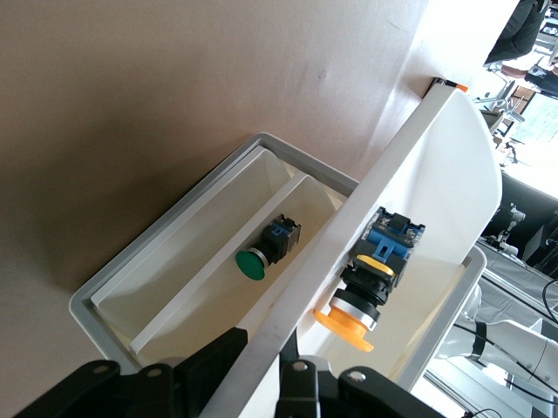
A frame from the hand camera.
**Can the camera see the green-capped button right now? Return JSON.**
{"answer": true}

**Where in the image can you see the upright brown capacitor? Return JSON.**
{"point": null}

